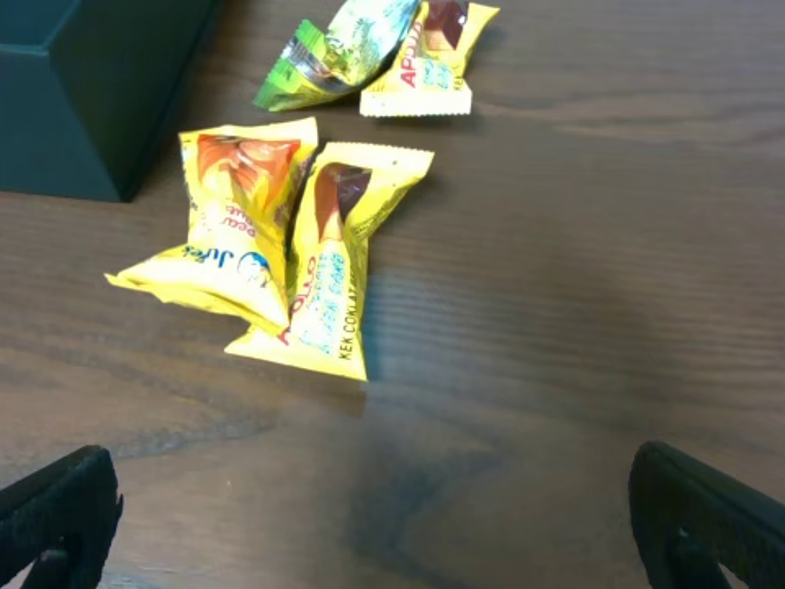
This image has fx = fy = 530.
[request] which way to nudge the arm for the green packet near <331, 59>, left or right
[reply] For the green packet near <331, 59>, it's left.
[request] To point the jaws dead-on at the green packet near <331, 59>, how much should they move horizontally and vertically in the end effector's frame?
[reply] The in-plane displacement from the gripper axis to the green packet near <331, 59> amounts to 0.7 in to the left and 2.6 in up.
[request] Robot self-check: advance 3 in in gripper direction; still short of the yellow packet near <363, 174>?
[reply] yes
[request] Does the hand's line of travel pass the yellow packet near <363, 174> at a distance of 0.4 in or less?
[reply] no
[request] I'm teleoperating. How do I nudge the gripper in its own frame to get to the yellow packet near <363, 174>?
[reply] It's 0.1 in to the left, 0.9 in up and 5.9 in forward in the gripper's frame.
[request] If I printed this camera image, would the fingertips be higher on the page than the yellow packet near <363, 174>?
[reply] No.
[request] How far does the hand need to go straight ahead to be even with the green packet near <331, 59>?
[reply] Approx. 8.3 in.
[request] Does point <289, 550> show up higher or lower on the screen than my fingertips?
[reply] In the camera image, point <289, 550> appears lower than the fingertips.
